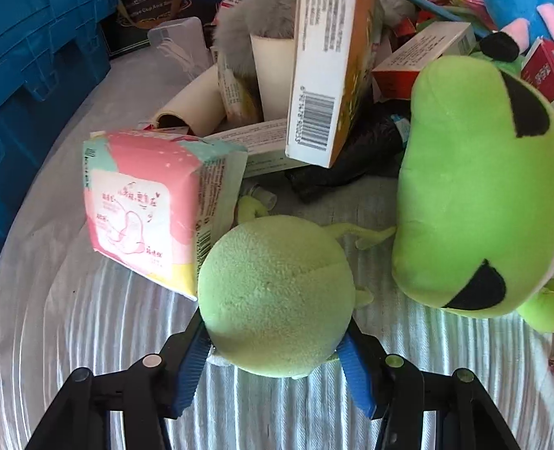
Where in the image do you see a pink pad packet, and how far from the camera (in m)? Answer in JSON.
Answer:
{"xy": [147, 210], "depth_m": 0.099}

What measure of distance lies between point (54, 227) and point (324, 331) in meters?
0.219

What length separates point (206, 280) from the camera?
0.090 m

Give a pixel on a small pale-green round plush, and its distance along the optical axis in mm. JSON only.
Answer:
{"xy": [276, 295], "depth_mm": 81}

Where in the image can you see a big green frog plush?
(484, 189)

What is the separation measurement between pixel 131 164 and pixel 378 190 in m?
0.146

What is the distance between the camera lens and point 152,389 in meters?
0.056

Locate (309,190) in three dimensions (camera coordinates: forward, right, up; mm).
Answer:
(154, 19, 21)

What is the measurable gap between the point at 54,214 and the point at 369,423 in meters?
0.274

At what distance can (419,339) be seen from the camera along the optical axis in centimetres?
11.2

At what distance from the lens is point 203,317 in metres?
0.090

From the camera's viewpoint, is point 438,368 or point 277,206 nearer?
point 438,368

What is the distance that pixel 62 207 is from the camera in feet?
0.540

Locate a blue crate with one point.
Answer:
(9, 102)

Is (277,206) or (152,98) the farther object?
(152,98)

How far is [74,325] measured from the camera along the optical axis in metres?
0.117

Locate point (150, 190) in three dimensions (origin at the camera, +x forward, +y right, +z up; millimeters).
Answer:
(96, -52, 15)

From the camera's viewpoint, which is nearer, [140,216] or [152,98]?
[140,216]

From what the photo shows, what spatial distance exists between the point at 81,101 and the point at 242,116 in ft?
1.042

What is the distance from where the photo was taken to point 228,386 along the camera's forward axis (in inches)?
4.11

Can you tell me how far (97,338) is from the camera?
0.114 m
